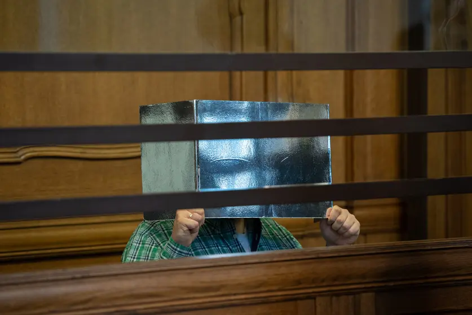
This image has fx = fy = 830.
(1) Give me the depth of the silver reflective folder at 236,157. I need it in m.
Solution: 1.64
